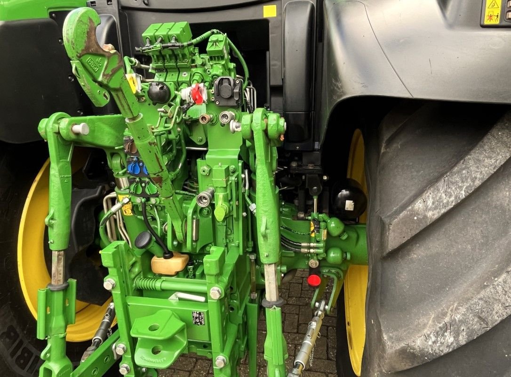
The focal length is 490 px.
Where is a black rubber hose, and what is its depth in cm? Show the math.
Location: (155, 234)
Edges: (142, 202), (169, 258)
Apparent size = sqrt((169 - 142)**2 + (258 - 202)**2) = 62 px
Physical size ~ 22.3 cm
Distance from the camera = focal length * physical size / apparent size = 490 * 22.3 / 62 = 176.2 cm
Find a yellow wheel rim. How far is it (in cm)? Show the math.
Location: (356, 270)
Edges: (356, 372), (358, 131)
Apparent size = sqrt((358 - 356)**2 + (372 - 131)**2) = 241 px
Physical size ~ 102.1 cm
Distance from the camera = focal length * physical size / apparent size = 490 * 102.1 / 241 = 207.6 cm
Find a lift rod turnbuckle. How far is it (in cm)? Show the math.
Location: (308, 341)
Edges: (294, 376), (325, 300)
Apparent size = sqrt((325 - 294)**2 + (376 - 300)**2) = 82 px
Physical size ~ 27.0 cm
Distance from the camera = focal length * physical size / apparent size = 490 * 27.0 / 82 = 161.3 cm
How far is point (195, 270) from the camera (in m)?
1.82
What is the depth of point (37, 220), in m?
1.80
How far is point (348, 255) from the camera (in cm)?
187.5
